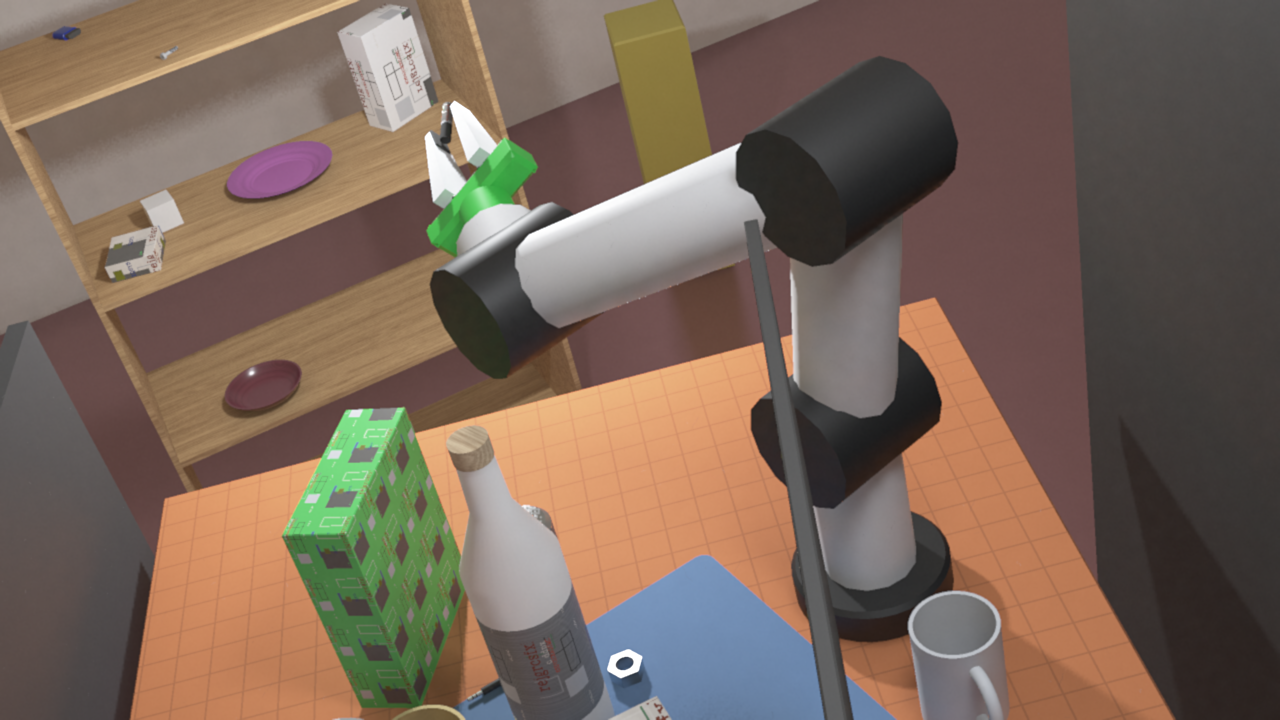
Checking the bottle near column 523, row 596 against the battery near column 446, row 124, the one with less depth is the bottle.
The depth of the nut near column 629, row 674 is 4 feet.
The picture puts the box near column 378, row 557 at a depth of 4 feet.
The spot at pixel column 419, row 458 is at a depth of 4 feet.
